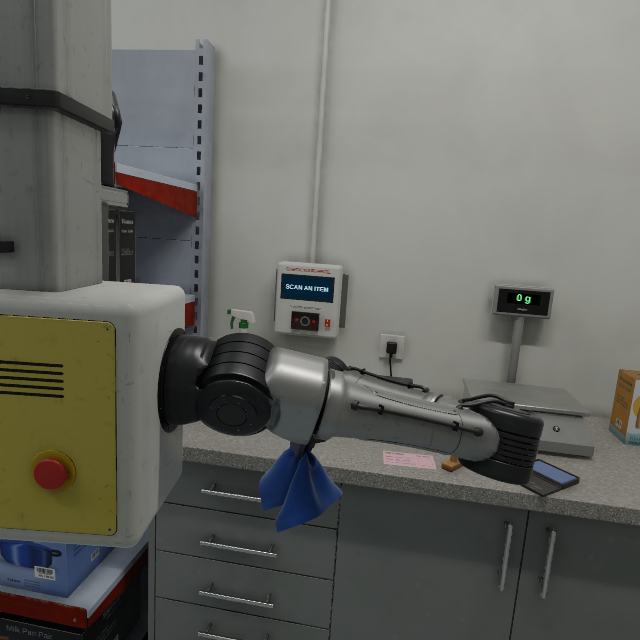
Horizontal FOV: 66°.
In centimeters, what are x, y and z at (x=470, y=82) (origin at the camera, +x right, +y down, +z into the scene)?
(47.5, -75.0, 155.1)

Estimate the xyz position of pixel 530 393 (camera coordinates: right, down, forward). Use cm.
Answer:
(64.1, 22.4, 149.7)

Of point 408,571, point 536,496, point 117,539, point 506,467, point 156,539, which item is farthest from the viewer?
point 156,539

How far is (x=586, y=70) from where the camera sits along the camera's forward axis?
1.493 m

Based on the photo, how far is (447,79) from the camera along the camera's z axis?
1561 mm

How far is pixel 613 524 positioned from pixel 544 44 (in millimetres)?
1361

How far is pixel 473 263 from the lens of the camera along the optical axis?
5.368ft

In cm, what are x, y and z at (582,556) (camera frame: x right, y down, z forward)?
(60.9, 54.9, 114.1)

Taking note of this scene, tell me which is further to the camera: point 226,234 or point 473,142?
point 226,234

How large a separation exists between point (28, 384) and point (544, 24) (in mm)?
1694

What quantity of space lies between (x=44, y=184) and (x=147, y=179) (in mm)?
912

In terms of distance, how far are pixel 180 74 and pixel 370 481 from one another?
1.409 meters

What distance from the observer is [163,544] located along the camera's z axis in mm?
1326

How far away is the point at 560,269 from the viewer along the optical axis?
159.4 centimetres

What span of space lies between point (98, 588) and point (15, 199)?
48.58 inches

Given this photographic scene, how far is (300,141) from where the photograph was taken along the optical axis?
1.667 m

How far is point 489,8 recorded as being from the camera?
151.0 cm

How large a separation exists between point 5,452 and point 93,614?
3.402 feet

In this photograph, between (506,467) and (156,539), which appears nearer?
(506,467)

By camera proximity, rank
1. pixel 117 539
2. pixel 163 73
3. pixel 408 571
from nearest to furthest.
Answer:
1. pixel 117 539
2. pixel 408 571
3. pixel 163 73

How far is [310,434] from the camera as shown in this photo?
1.992 feet

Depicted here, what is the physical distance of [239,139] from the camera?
5.578 ft

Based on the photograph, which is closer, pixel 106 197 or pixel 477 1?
pixel 106 197
